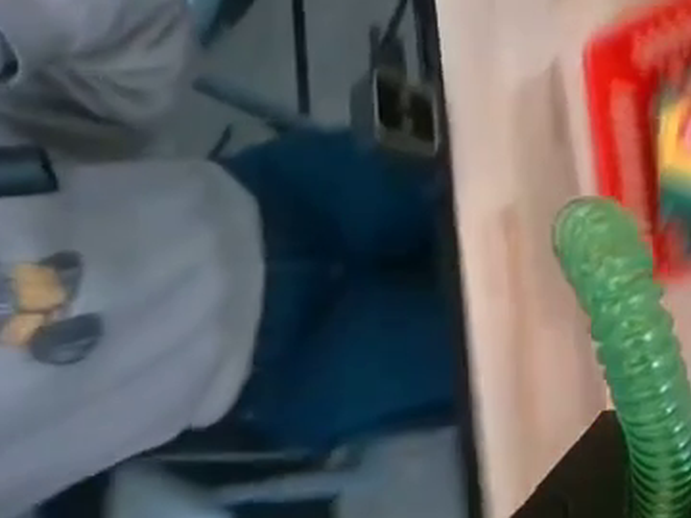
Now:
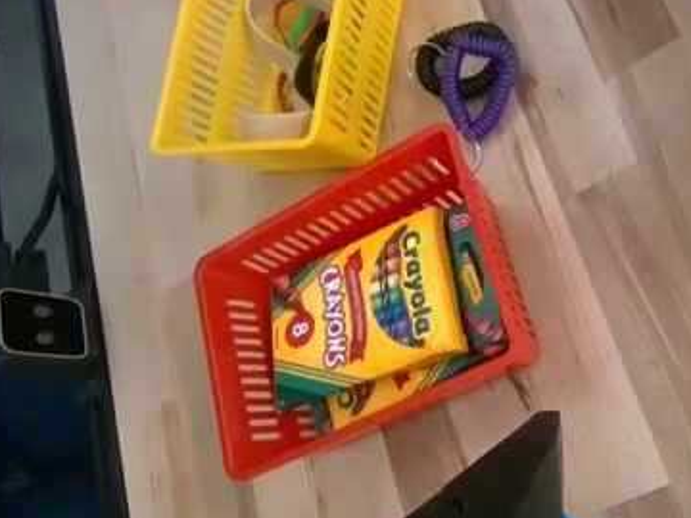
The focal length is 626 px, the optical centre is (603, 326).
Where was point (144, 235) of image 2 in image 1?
[494, 25]
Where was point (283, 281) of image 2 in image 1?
[680, 68]
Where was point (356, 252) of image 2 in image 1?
out of view
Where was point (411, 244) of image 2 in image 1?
out of view
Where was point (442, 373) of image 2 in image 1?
out of view
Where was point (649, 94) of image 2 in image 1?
out of view
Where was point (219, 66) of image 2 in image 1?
out of view
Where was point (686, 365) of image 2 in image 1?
out of view
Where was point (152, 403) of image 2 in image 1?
[493, 204]
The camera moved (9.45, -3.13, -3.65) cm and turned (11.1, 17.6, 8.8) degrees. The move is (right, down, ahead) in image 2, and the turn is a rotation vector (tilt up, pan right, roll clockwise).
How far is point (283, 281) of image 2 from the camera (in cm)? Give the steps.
In image 1: (680, 68)
Lens distortion: small
With the camera's turn undone = (680, 68) rotated by (-11.1, -17.6, -8.8) degrees = (457, 204)
Parallax in x = 457 - 283 = 174 px
Pixels from centre = 457 - 603 = -146 px
Depth = (focal length · move right - pixels from centre · move ahead) / parallax = (626 · 9.45 - (-146) · (-3.65)) / 174 = (5915.7 - 532.9) / 174 = 5382.8 / 174 = 30.9 cm
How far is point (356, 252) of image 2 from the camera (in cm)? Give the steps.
In image 1: out of view, so can't triangulate
Estimated depth ≈ 29.7 cm
